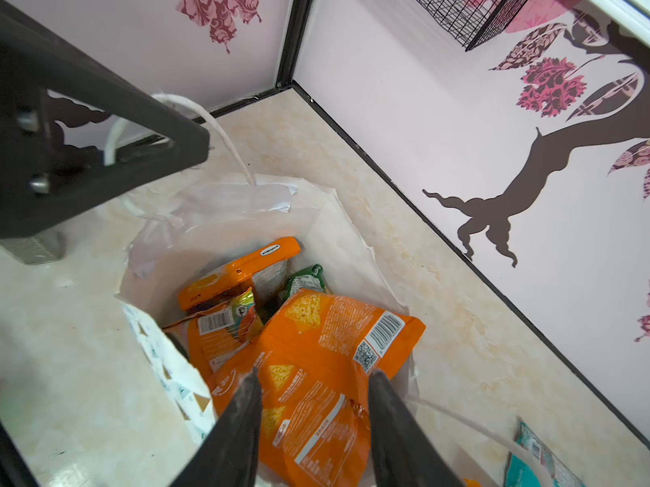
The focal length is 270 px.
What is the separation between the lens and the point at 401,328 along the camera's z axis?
20.5 cm

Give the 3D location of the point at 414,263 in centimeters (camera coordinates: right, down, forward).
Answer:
(18.9, 3.7, 59.3)

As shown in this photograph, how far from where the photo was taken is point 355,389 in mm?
184

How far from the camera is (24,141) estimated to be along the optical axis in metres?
0.085

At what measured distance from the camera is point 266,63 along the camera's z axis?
2.146ft

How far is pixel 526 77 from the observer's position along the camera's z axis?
17.83 inches

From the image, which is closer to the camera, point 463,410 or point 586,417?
point 463,410

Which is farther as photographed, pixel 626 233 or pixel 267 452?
pixel 626 233

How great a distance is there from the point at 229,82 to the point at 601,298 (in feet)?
2.901

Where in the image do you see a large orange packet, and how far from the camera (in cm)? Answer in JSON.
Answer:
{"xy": [327, 333], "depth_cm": 22.3}

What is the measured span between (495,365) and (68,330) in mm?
704

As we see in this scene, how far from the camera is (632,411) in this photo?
640 millimetres

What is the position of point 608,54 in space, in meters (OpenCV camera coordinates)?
(0.394, -0.247, 0.389)

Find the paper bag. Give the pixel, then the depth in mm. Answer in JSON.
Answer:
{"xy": [230, 219], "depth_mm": 264}

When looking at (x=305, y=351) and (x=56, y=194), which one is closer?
(x=56, y=194)

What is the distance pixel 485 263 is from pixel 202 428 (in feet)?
2.232

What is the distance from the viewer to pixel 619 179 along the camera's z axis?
455mm

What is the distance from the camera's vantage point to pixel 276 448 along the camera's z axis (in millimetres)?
178

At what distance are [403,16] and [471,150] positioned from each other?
275mm
